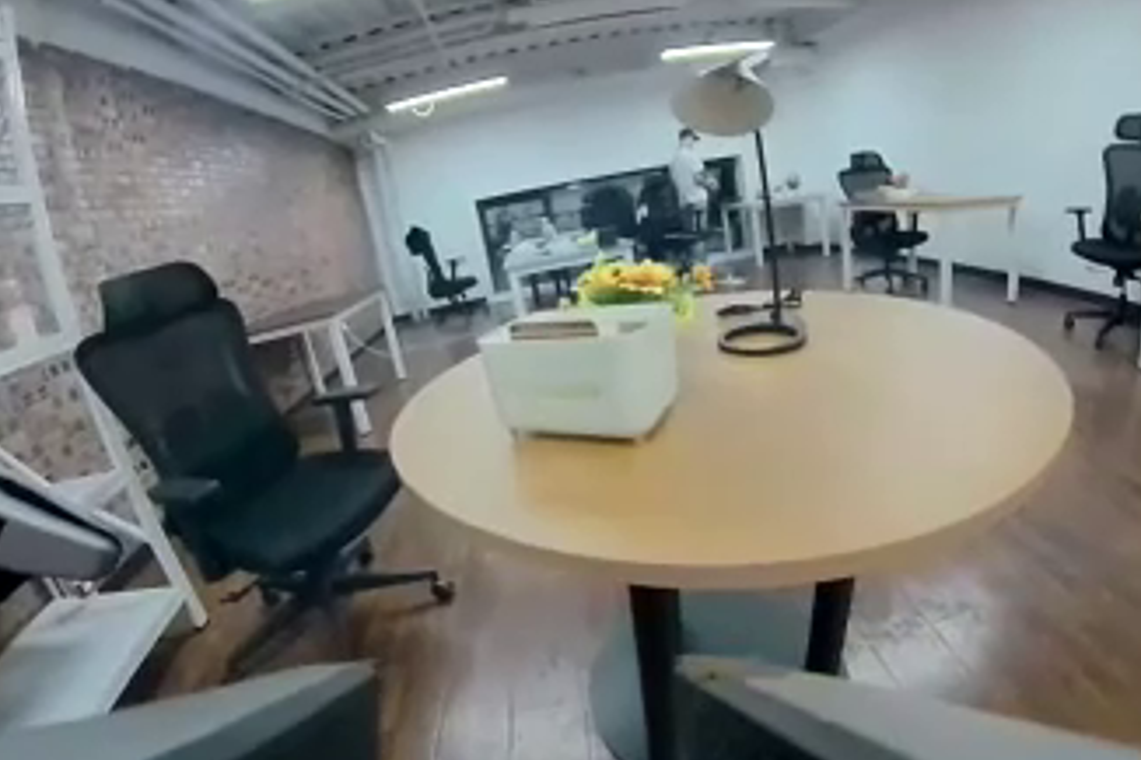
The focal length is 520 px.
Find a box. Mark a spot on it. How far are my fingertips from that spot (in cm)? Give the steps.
Where the fingertips would meet: at (488, 648), depth ≈ 10.7 cm
Box: at (582, 376), depth ≈ 53.6 cm
Forward = object depth - fingertip depth = 53.6 - 10.7 = 42.9 cm
Right of the fingertips ≈ 7.0 cm
Down from the fingertips ≈ -7.8 cm
Distance = √(forward² + right² + down²) = √(42.9² + 7.0² + (-7.8)²) = 44.2 cm
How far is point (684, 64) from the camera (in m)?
4.878
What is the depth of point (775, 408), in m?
0.574
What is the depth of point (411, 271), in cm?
586.5
